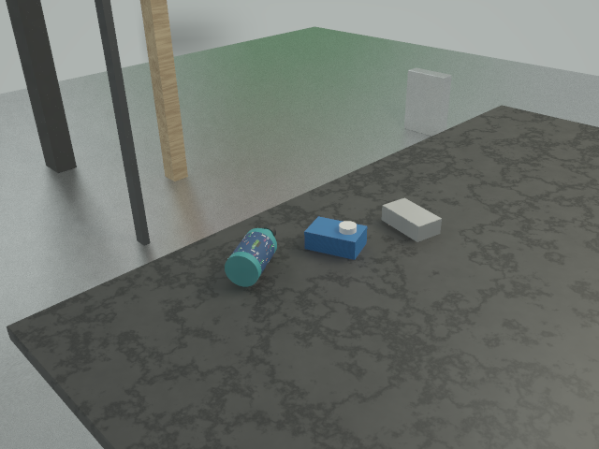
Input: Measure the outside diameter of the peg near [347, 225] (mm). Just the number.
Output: 33
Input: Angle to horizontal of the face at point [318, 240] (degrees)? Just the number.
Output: 90
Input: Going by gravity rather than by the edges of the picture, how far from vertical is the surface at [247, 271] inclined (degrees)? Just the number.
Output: 0
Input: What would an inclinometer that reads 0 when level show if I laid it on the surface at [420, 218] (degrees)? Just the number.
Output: 0
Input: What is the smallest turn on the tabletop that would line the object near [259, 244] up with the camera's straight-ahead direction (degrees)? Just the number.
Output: 17
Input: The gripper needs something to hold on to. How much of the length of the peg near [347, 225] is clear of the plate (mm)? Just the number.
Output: 12
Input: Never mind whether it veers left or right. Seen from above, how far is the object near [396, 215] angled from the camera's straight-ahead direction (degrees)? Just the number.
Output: 31
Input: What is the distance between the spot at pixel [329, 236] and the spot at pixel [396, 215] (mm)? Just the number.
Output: 165
